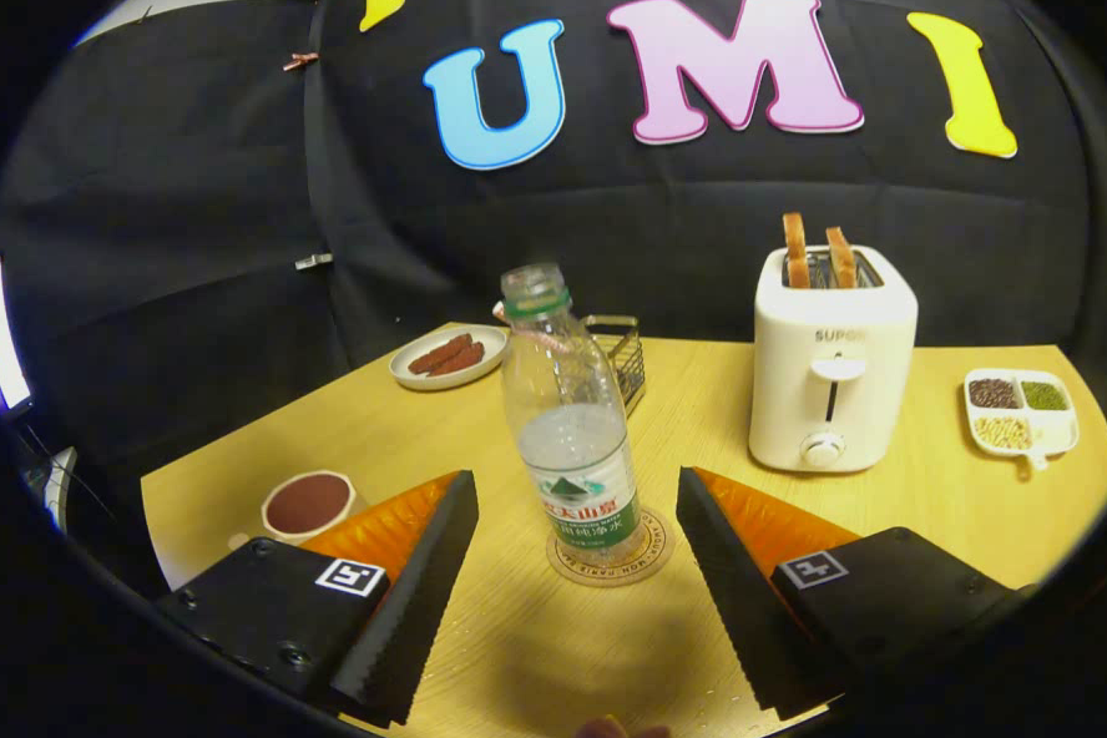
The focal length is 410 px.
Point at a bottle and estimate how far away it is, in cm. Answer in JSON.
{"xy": [557, 378], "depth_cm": 17.6}
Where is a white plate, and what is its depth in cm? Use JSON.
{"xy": [485, 334], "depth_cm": 69.0}
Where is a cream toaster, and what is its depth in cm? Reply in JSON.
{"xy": [834, 334], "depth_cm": 23.0}
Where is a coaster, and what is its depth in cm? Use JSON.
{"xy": [651, 555], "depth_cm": 22.1}
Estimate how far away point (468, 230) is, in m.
0.777
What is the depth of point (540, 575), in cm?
22.7
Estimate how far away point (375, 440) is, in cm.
44.9
